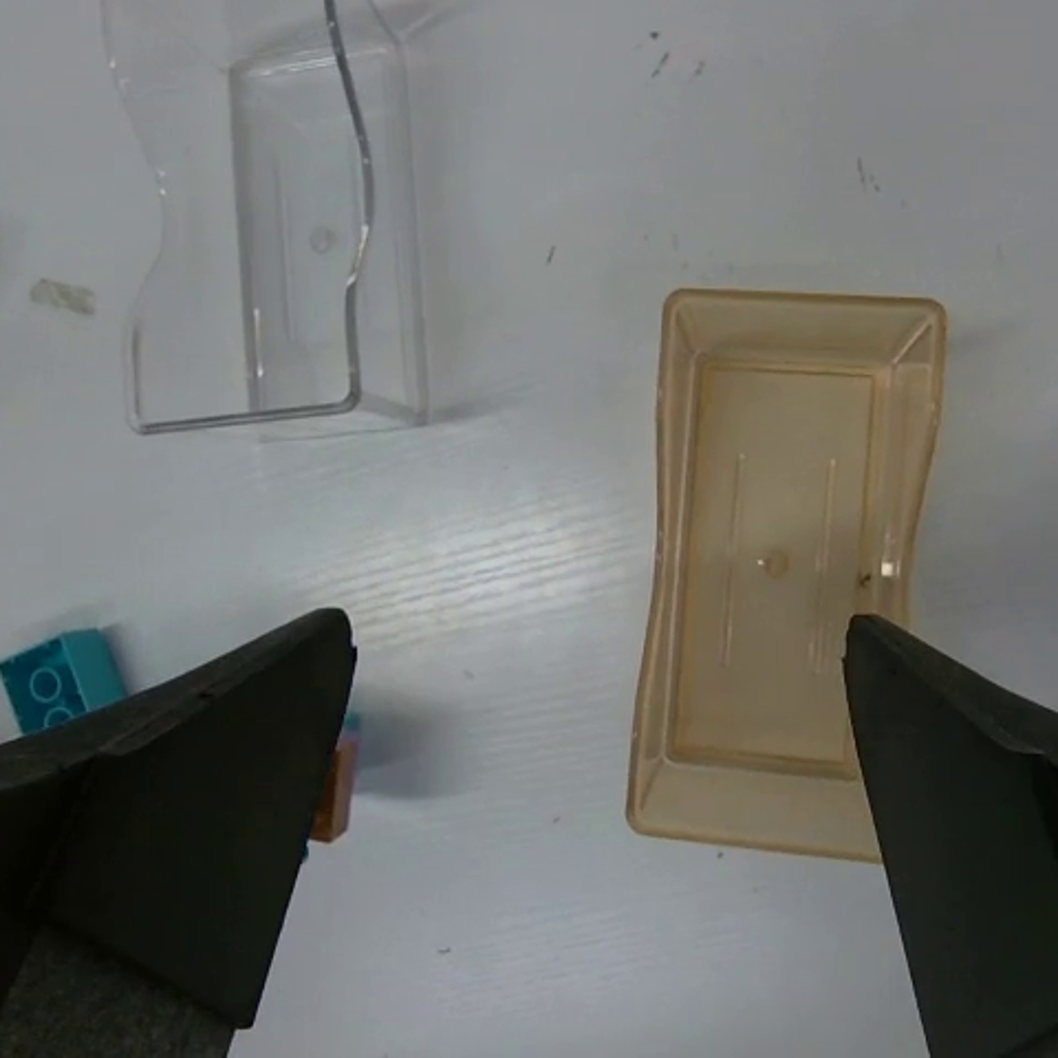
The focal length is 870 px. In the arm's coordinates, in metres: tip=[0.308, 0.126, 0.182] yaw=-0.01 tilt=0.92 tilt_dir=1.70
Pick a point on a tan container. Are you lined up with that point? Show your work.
Tan container: pixel (768, 596)
Spot straight below the gripper: (698, 591)
Offset right in the image ≈ 0.025 m
Offset up in the image ≈ -0.002 m
Image right, in the arm's axes = (cos(yaw), sin(yaw)) = (cos(-0.01), sin(-0.01)) = (1.000, -0.010)
Image up, in the arm's axes = (-sin(yaw), cos(yaw)) = (0.010, 1.000)
Move = offset right × image right + offset up × image up = 0.025 × (1.000, -0.010) + (-0.002) × (0.010, 1.000) = (0.025, -0.002) m
Goal = tip + move = (0.308, 0.126) + (0.025, -0.002) = (0.333, 0.124) m
Distance to move = √(0.025² + (-0.002)²) = 0.025 m
Lined up (within 0.02 m)? 0.025 ≥ 0.02, so no
